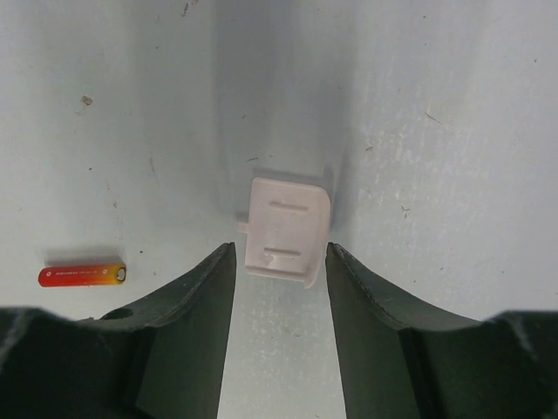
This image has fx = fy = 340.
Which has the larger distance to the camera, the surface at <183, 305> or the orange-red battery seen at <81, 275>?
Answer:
the orange-red battery seen at <81, 275>
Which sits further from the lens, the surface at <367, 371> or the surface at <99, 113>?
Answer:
the surface at <99, 113>
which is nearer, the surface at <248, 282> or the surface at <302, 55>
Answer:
the surface at <302, 55>
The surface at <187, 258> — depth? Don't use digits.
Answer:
seventeen centimetres
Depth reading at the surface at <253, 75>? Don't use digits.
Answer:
thirteen centimetres
